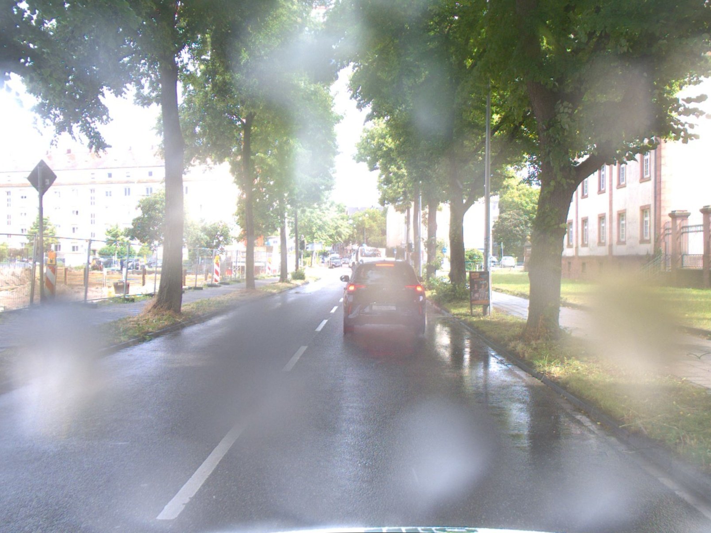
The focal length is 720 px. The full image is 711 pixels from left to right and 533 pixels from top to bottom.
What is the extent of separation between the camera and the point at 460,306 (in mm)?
23790

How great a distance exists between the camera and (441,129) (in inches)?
985

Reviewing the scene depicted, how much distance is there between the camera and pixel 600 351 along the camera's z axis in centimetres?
1148

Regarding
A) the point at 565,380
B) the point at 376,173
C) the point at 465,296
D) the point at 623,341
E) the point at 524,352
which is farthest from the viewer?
the point at 376,173

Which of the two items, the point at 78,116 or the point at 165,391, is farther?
the point at 78,116

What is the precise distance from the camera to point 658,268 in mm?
37679

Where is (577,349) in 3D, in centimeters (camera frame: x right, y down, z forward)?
(368, 132, 1179)

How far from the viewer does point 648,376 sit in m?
9.12

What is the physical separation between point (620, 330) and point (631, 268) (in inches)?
1099

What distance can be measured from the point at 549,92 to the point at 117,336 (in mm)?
9995

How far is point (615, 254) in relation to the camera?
146ft

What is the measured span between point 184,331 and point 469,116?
40.0ft

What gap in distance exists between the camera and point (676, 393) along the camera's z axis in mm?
7927

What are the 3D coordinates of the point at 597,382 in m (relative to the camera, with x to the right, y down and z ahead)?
(2.97, 1.36, 8.69)

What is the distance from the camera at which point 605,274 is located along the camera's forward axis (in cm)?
4637

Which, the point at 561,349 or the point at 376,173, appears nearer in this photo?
the point at 561,349

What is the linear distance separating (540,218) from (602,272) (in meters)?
37.1

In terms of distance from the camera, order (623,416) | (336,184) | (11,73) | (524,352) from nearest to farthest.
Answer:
(623,416), (11,73), (524,352), (336,184)

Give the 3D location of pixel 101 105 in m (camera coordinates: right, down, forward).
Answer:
(-7.10, -4.31, 20.30)

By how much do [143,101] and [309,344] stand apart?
12.7 meters

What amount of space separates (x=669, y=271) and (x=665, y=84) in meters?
27.7

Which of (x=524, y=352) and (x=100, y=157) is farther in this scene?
(x=100, y=157)

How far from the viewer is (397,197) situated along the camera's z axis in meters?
60.1
